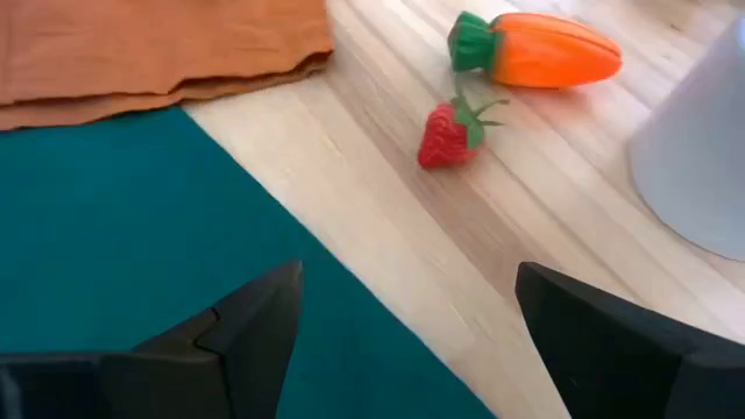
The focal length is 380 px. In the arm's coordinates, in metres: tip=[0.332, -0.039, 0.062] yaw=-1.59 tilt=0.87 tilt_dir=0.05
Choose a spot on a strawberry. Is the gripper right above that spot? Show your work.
Strawberry: pixel (449, 134)
Going straight down, the gripper lands at: (406, 326)
Error right in the image ≈ 0.025 m
Error up in the image ≈ 0.087 m
Image right, in the arm's axes = (cos(yaw), sin(yaw)) = (cos(-1.59), sin(-1.59)) = (-0.019, -1.000)
Image up, in the arm's axes = (-sin(yaw), cos(yaw)) = (1.000, -0.019)
Move = error right × image right + error up × image up = 0.025 × (-0.019, -1.000) + 0.087 × (1.000, -0.019) = (0.087, -0.027) m
Target = tip + move = (0.332, -0.039) + (0.087, -0.027) = (0.419, -0.066) m
Distance to move = √(0.087² + (-0.027)²) = 0.091 m
Lined up (within 0.02 m)? 0.091 ≥ 0.02, so no
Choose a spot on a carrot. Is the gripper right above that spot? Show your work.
Carrot: pixel (534, 50)
Going straight down, the gripper lands at: (406, 326)
Error right in the image ≈ 0.075 m
Error up in the image ≈ 0.136 m
Image right, in the arm's axes = (cos(yaw), sin(yaw)) = (cos(-1.59), sin(-1.59)) = (-0.019, -1.000)
Image up, in the arm's axes = (-sin(yaw), cos(yaw)) = (1.000, -0.019)
Move = error right × image right + error up × image up = 0.075 × (-0.019, -1.000) + 0.136 × (1.000, -0.019) = (0.135, -0.078) m
Target = tip + move = (0.332, -0.039) + (0.135, -0.078) = (0.467, -0.117) m
Distance to move = √(0.135² + (-0.078)²) = 0.156 m
Lined up (within 0.02 m)? 0.156 ≥ 0.02, so no
